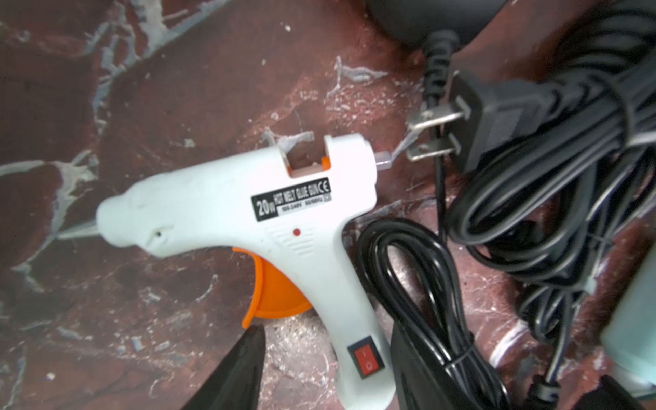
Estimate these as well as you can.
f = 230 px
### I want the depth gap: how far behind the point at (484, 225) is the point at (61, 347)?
2.8 centimetres.

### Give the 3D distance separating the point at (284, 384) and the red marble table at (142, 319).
7.5 centimetres.

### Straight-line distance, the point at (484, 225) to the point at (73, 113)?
17.1 centimetres.

